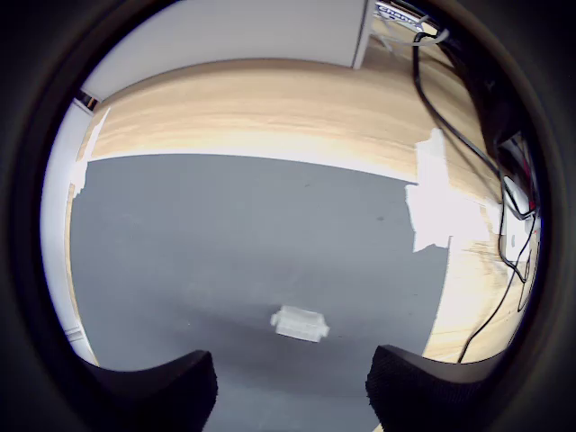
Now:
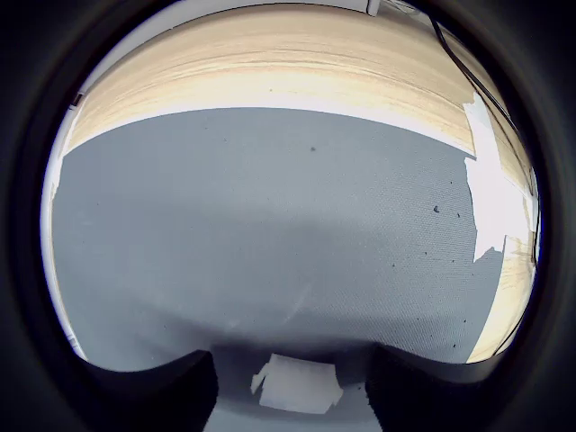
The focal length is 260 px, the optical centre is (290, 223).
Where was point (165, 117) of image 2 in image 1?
[212, 154]
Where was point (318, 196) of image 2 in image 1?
[308, 211]
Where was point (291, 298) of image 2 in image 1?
[292, 267]
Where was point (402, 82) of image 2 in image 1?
[366, 136]
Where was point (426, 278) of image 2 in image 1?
[373, 259]
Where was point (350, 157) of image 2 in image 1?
[327, 189]
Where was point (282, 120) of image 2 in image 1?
[289, 167]
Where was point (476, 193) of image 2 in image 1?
[414, 207]
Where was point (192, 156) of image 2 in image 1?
[235, 184]
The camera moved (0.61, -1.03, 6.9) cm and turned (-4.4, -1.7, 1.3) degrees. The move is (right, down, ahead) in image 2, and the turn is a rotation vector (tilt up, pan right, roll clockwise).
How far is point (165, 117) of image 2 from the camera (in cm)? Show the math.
Same point in image 1: (212, 154)
Lens distortion: too large to triangulate
Estimated depth ≈ 8.6 cm
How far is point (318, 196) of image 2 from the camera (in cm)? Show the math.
Same point in image 1: (308, 211)
Lens distortion: small
With the camera's turn undone = (308, 211) rotated by (4.4, 1.7, -1.3) degrees = (315, 190)
Shift in y = 190 − 196 = -6 px, too small to triangulate
Estimated depth ≈ 8.0 cm
